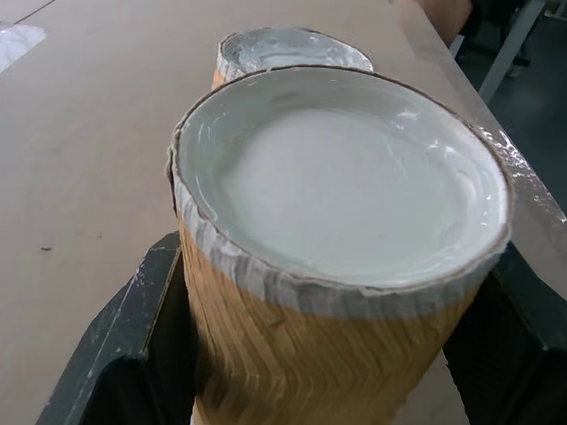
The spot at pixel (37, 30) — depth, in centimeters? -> Roughly 30.3 centimeters
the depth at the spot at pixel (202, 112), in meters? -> Roughly 0.068 meters
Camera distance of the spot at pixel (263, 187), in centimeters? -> Roughly 6.5 centimeters
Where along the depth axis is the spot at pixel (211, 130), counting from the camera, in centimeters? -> Roughly 6.8 centimeters
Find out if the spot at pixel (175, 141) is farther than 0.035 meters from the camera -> Yes
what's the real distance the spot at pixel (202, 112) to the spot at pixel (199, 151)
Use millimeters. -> Roughly 8 millimeters
